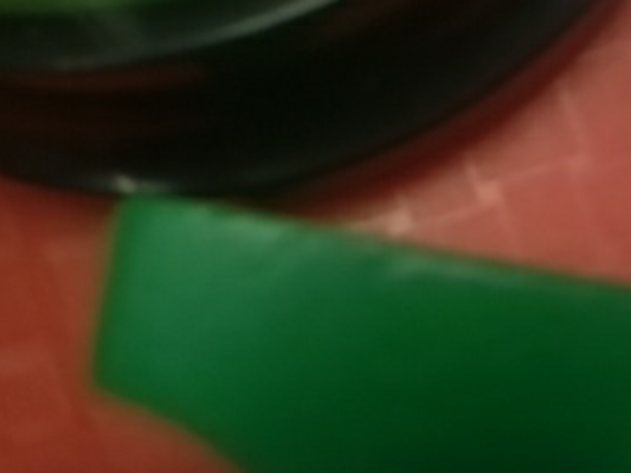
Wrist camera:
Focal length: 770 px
The camera sees the spot at pixel column 428, row 177 at a depth of 2.7 in.
Measured in 3D, the distance from the spot at pixel column 534, row 230 to the spot at pixel column 98, row 437 is 1.7 in.
The distance between the lens and the spot at pixel column 98, row 437 is 2.8 in.
In this image, the depth of the spot at pixel column 564, row 207 is roughly 2.6 in.
The camera's distance to the spot at pixel column 22, row 239 comes out to 2.9 in.
Along the camera's viewing axis, the spot at pixel column 541, row 216 is 2.6 in out.
